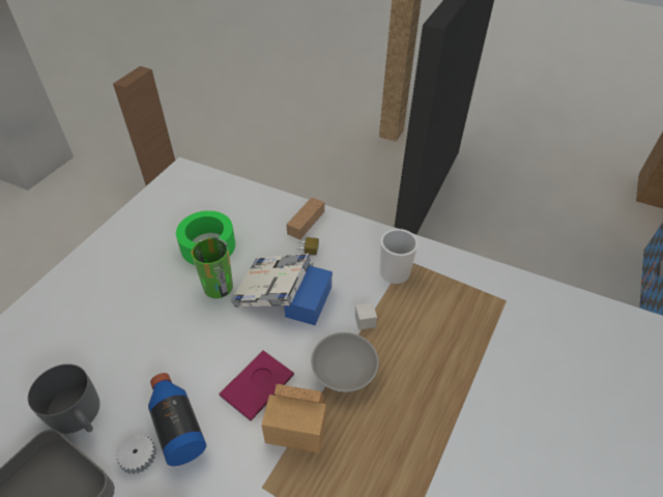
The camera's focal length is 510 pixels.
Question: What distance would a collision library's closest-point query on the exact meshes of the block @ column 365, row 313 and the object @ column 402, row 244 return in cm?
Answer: 8.1 centimetres.

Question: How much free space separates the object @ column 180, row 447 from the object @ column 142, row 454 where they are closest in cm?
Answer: 1.1 centimetres.

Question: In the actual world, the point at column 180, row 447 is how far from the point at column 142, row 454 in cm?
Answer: 7.4 centimetres.

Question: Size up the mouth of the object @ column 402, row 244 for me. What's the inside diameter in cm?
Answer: 6.1 centimetres.

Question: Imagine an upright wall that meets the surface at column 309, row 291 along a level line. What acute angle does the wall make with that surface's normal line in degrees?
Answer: 0°.

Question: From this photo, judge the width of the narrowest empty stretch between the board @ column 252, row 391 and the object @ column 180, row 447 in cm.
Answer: 4.7 centimetres.

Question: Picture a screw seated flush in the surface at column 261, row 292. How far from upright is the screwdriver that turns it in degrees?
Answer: 25°.

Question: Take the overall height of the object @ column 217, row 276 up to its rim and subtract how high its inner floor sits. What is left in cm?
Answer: 9.7 centimetres.

